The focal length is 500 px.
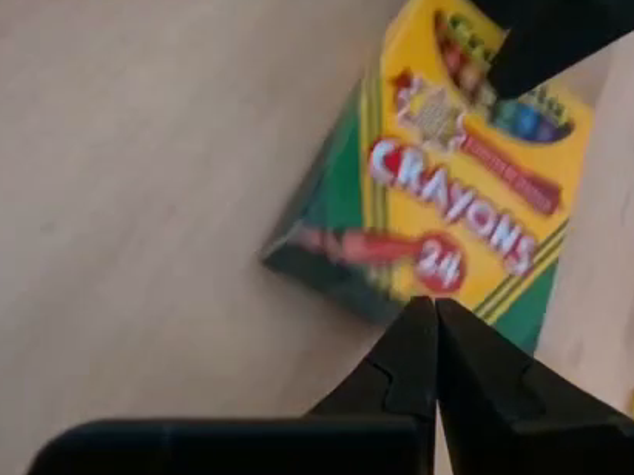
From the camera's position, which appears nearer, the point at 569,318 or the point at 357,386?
the point at 357,386

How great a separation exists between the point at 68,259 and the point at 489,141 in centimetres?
10.9

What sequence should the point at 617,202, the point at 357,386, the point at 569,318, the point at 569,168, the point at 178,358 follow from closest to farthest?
the point at 357,386, the point at 178,358, the point at 569,168, the point at 569,318, the point at 617,202

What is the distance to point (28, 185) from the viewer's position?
0.396ft

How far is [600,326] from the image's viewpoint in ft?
0.551

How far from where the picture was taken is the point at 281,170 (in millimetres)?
142

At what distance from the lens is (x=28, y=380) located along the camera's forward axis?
0.112 metres

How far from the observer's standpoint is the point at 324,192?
116 mm

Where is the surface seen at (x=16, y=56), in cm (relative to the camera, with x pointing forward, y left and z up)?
(12.7, 6.9, 4.2)

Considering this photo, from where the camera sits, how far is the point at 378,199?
119 mm

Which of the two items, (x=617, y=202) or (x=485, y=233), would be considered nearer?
(x=485, y=233)

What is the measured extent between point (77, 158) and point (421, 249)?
8.4 centimetres

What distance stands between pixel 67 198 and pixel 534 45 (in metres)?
0.124

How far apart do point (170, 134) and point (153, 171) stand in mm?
11

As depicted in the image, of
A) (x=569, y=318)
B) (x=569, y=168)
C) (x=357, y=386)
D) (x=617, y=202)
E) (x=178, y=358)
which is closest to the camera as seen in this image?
(x=357, y=386)

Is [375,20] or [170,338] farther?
[375,20]

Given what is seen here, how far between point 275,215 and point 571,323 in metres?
0.109

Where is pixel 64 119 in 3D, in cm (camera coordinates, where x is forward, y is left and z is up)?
(12.7, 5.9, 2.8)

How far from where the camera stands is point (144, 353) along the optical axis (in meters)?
0.119

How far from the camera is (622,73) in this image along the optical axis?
209 millimetres

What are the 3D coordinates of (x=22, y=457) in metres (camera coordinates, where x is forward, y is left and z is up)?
(0.108, 0.058, -0.044)

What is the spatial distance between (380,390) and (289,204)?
0.082 m

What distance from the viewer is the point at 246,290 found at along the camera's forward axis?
13.0 centimetres
